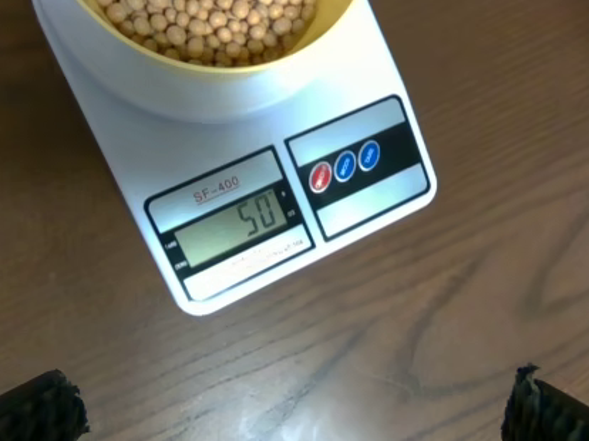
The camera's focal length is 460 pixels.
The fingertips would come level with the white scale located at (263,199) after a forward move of 5.5 inches.
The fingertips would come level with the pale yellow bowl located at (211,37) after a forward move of 5.2 inches.
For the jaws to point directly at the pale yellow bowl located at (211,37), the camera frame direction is up.
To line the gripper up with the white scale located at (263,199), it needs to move 0.6 inches left.
